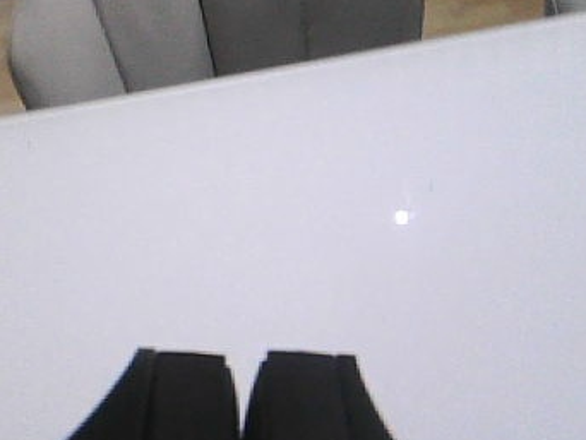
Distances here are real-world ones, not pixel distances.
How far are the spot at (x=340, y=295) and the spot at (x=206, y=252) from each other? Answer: 11.1 cm
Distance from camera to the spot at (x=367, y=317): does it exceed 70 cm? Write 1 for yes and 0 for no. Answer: 0
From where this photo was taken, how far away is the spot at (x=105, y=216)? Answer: 65.0 cm
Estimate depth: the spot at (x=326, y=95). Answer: 75.9 cm
